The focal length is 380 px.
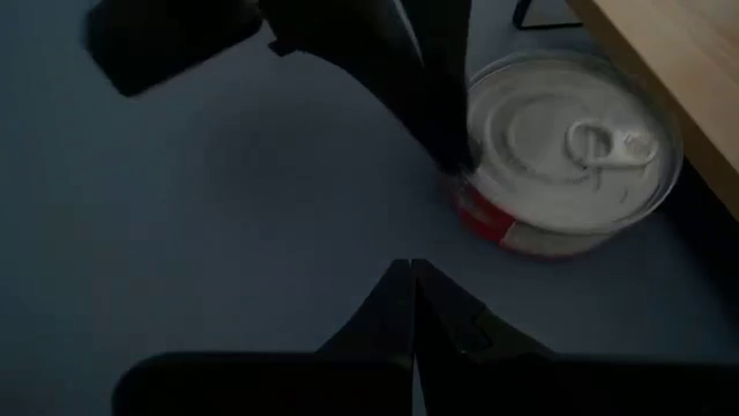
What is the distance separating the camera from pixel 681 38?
6.92 inches

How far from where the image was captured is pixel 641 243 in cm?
17.1

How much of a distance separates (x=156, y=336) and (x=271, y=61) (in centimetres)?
15.1

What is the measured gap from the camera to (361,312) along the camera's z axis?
0.232 feet

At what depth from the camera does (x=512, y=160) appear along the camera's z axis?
145 mm

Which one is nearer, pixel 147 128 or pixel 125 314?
pixel 125 314

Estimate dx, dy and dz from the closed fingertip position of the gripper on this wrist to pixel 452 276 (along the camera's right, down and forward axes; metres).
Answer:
(0.022, 0.009, 0.046)

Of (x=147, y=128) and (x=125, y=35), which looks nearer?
(x=125, y=35)

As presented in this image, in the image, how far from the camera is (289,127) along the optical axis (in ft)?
0.613

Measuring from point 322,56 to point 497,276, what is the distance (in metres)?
0.110

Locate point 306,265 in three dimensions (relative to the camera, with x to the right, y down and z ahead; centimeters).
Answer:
(-2.7, 2.2, 15.3)

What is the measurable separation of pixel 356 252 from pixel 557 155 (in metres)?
0.089

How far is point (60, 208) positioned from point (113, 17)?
0.087 m

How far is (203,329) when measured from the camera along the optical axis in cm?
13.7

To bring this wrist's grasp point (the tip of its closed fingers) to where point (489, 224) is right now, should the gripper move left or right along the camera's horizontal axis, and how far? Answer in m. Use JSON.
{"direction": "right", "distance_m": 0.036}

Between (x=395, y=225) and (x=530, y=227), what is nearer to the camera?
(x=530, y=227)

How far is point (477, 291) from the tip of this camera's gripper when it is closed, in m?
0.056

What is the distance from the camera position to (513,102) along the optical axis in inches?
6.11

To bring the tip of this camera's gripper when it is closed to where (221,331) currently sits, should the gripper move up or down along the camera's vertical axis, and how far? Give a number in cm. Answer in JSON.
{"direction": "down", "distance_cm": 2.6}

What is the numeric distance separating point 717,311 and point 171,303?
0.223 meters

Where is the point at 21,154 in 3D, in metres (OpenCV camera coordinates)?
(-0.158, -0.025, 0.166)

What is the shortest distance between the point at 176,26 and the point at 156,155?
3.08 inches

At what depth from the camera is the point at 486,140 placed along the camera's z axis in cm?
14.8

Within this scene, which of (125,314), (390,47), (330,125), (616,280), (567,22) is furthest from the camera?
(567,22)

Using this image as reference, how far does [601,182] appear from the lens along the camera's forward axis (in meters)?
0.141

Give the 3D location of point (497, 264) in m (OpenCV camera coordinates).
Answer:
(0.053, 0.023, 0.160)

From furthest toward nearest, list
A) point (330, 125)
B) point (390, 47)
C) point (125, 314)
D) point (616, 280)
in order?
point (330, 125) > point (616, 280) > point (125, 314) > point (390, 47)
